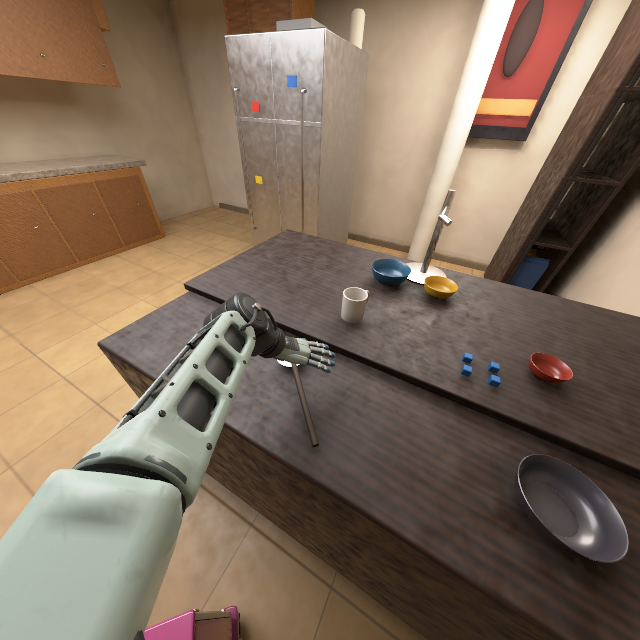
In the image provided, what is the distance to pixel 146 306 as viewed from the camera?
2.239 metres

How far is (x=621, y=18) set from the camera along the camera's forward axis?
178.5 cm

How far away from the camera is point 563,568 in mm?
403

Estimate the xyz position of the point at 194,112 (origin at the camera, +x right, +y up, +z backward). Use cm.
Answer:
(-197.4, 326.3, -381.5)

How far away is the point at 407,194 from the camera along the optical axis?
305.7 cm

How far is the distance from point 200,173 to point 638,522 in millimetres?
5511

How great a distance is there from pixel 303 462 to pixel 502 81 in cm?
335.7

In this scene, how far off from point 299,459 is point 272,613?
35.10 inches

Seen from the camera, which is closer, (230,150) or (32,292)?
(32,292)

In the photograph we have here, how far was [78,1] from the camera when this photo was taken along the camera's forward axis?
2.102 m

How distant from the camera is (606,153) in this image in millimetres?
1872

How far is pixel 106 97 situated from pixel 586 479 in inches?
194.09

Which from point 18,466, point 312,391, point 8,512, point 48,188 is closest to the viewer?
point 312,391

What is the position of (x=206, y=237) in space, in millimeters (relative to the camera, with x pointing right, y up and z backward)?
(-1640, 1192, -3506)

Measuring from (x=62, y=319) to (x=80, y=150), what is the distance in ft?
7.405

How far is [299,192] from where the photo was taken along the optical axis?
7.295 feet

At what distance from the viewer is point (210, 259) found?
2.997 metres

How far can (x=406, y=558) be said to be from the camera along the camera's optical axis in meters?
0.468

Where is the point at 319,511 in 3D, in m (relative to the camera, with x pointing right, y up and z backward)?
(-0.001, -0.460, -0.583)

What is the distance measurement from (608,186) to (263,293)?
8.162ft

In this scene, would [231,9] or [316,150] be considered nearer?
[316,150]

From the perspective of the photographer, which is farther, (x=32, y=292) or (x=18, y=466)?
(x=32, y=292)

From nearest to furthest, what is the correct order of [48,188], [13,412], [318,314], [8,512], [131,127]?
[318,314], [8,512], [13,412], [48,188], [131,127]
